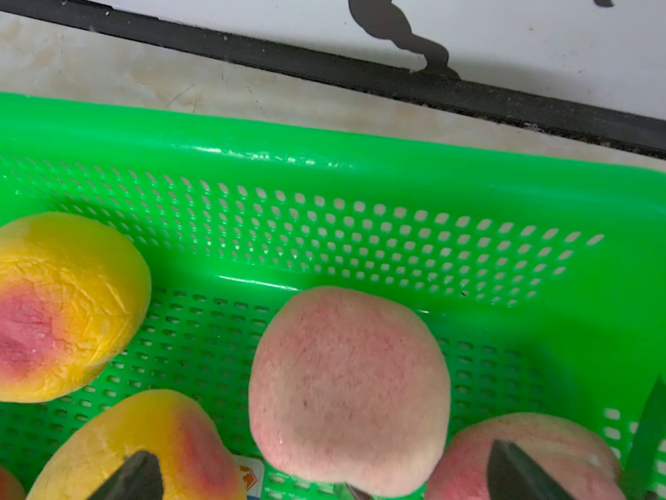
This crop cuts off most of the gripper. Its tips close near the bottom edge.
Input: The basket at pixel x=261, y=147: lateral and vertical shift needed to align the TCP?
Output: 2.2cm to the left, 5.6cm up
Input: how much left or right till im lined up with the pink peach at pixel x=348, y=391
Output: 0.8cm to the right
